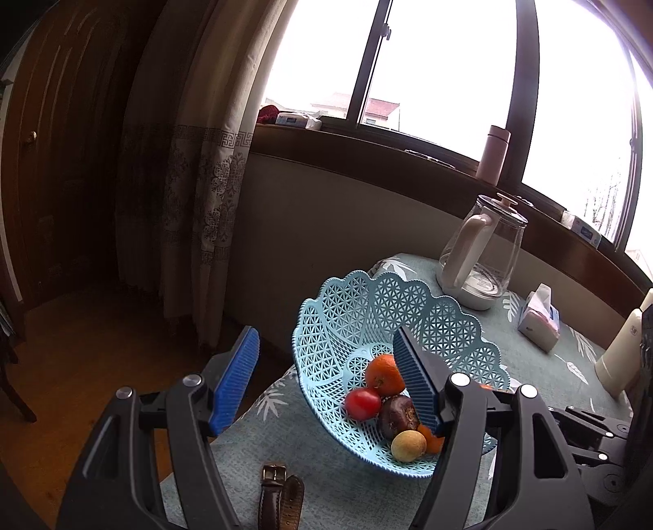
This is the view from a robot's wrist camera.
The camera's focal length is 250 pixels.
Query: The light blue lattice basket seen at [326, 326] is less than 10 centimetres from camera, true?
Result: no
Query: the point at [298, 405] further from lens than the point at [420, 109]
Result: no
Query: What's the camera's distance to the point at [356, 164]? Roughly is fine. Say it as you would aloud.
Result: sixty-six centimetres
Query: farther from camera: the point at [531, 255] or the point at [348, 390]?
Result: the point at [531, 255]
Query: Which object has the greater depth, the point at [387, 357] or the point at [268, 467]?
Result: the point at [387, 357]
